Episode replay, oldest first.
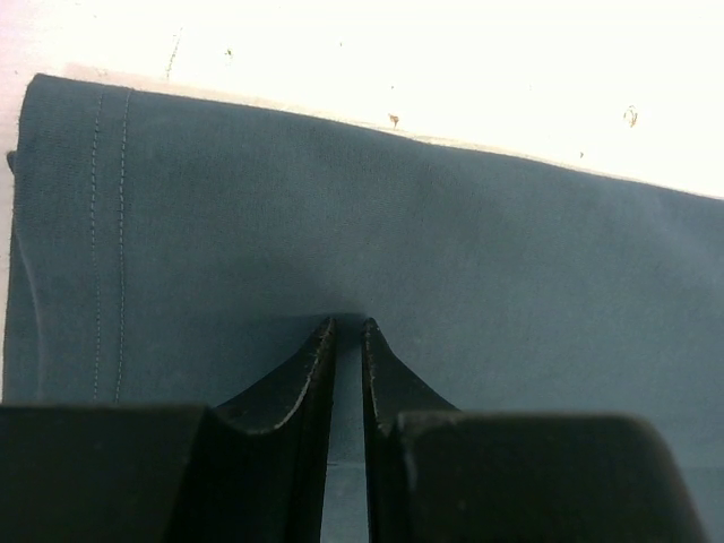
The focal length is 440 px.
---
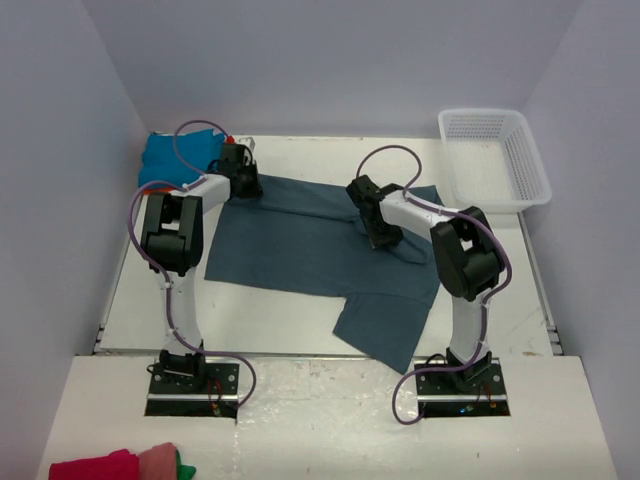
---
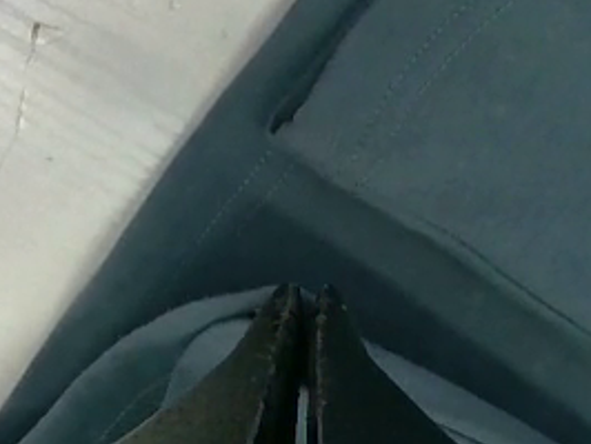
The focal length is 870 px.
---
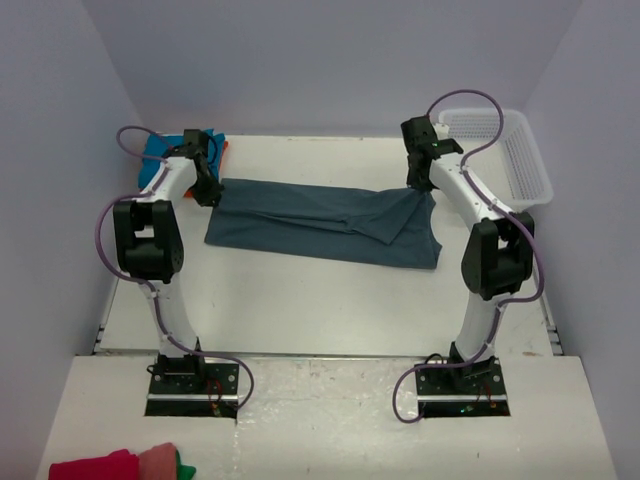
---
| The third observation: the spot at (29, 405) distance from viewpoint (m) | 0.211 |
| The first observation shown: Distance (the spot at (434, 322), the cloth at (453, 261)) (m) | 0.023 |
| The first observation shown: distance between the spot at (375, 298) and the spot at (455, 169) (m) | 0.052 |
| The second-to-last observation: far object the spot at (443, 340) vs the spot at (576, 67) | spot at (443, 340) |
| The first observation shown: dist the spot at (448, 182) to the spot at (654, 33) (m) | 0.103 |
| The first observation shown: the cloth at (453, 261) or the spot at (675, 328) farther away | spot at (675, 328) |
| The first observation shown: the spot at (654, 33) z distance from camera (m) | 0.166 |
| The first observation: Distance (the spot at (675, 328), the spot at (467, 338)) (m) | 0.098 |
